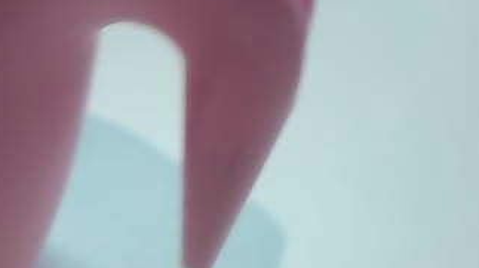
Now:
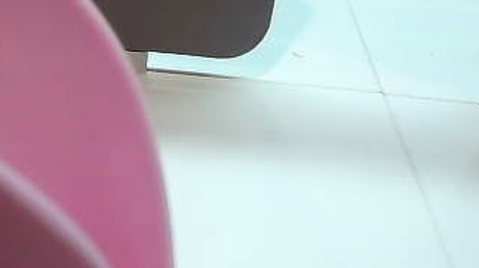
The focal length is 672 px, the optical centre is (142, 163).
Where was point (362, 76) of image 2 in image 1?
out of view
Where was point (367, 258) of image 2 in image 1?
[450, 23]
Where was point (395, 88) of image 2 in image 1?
out of view
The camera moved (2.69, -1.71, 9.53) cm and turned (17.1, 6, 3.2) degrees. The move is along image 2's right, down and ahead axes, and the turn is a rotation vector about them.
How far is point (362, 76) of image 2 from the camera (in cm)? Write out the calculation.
Match in image 1: out of view, so can't triangulate
Depth: about 56.3 cm
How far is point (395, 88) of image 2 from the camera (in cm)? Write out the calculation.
Match in image 1: out of view, so can't triangulate
Depth: about 54.8 cm
